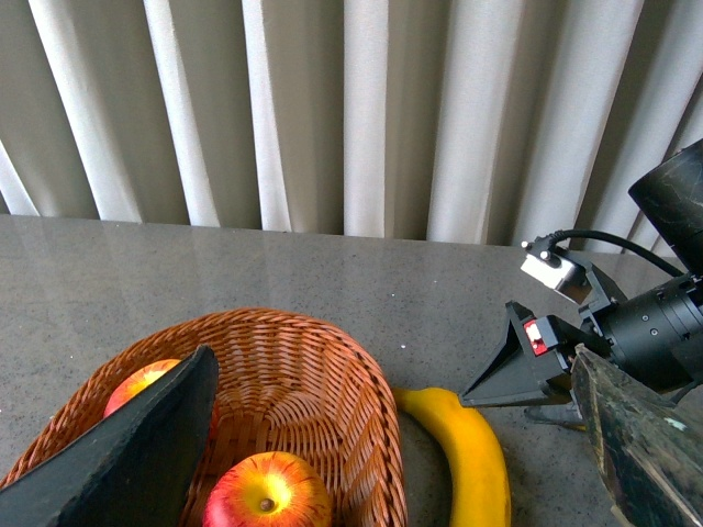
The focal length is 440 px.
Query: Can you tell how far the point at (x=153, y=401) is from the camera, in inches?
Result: 3.0
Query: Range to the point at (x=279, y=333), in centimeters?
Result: 39.3
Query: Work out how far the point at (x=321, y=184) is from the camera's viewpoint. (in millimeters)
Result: 664
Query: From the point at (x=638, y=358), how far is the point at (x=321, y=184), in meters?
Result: 0.506
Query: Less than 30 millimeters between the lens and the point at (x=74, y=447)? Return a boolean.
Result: False
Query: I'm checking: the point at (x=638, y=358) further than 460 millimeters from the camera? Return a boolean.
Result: False
